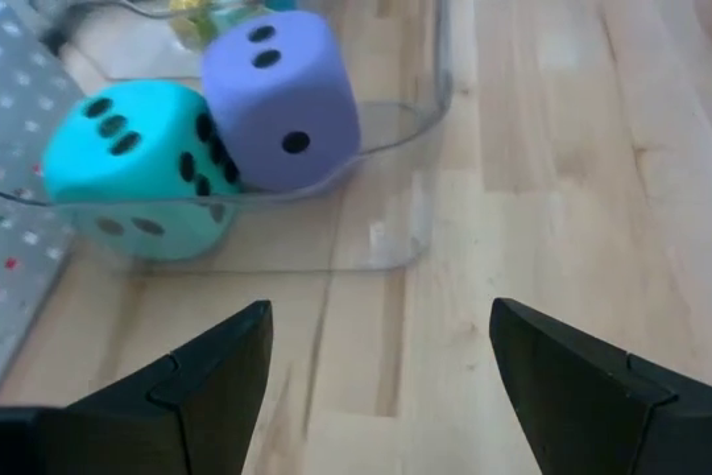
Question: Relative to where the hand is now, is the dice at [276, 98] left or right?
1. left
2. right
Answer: 1

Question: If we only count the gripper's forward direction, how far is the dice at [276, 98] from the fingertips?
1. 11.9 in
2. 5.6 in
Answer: 2

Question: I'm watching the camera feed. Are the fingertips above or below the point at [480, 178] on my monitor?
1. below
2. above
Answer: 1

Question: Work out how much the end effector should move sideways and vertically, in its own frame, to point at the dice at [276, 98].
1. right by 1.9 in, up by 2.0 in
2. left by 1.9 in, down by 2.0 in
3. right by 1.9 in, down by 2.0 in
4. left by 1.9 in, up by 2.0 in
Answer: 4

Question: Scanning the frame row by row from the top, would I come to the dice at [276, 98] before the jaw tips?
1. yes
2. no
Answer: 1

